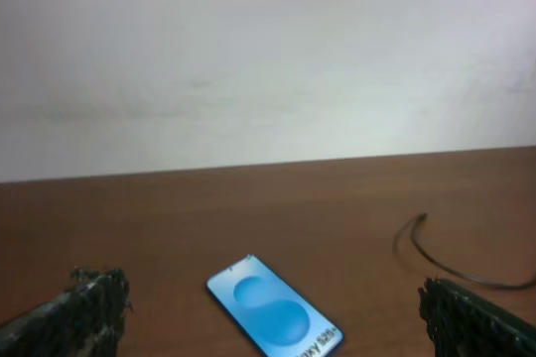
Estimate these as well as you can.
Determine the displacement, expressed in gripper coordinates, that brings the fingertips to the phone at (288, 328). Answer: right: 0.7 centimetres, down: 21.3 centimetres, forward: 15.9 centimetres
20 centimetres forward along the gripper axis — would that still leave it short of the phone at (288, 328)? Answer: no
